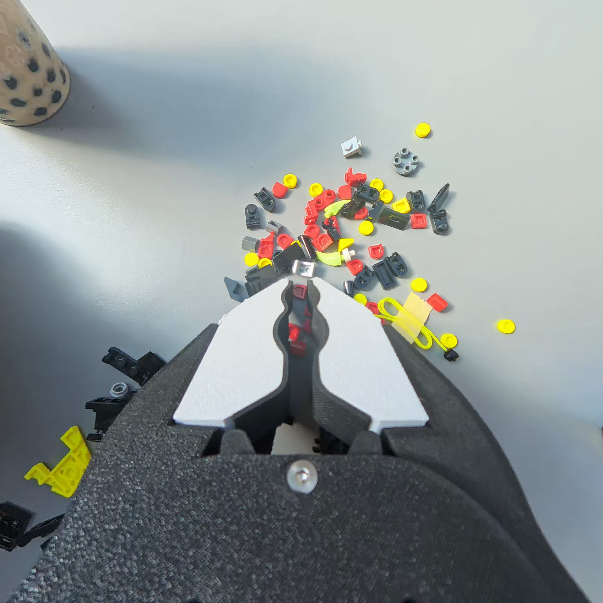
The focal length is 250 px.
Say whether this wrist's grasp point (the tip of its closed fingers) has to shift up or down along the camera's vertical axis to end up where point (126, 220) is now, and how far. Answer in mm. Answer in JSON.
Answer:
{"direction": "up", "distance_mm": 38}

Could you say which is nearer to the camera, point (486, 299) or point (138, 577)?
point (138, 577)

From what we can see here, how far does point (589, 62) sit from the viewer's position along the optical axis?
170 mm

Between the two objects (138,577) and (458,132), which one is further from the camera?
(458,132)

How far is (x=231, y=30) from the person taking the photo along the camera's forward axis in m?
0.17

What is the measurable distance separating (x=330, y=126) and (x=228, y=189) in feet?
0.25

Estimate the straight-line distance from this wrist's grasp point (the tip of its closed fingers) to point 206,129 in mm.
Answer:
113

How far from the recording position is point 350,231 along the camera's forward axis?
0.497 ft

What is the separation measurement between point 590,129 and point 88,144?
12.49 inches

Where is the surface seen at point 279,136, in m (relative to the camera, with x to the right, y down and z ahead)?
(-0.014, -0.103, 0.157)

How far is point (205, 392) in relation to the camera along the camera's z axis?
0.227ft

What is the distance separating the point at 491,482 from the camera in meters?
0.05

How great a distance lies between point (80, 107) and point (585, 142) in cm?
32.0

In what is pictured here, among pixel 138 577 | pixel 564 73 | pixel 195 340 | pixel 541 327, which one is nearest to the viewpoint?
pixel 138 577

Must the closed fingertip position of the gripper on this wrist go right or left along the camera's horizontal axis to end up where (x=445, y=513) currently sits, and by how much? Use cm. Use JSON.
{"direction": "right", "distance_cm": 2.6}

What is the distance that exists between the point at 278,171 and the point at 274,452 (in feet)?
0.53

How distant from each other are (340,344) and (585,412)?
165mm

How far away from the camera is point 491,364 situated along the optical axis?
14.5cm

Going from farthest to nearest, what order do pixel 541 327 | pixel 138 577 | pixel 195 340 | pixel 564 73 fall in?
pixel 564 73, pixel 541 327, pixel 195 340, pixel 138 577

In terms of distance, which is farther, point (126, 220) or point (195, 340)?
point (126, 220)

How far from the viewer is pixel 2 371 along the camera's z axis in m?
0.14

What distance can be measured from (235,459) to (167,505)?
0.042ft

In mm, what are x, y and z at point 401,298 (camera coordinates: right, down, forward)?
(59, -2, 148)

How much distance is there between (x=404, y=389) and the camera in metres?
0.07

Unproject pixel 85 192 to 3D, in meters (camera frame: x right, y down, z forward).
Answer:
(-0.128, -0.065, 0.150)

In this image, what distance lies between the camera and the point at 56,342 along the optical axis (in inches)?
5.49

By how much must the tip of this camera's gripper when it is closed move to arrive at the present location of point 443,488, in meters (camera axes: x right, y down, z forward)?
(0.028, 0.046, -0.095)
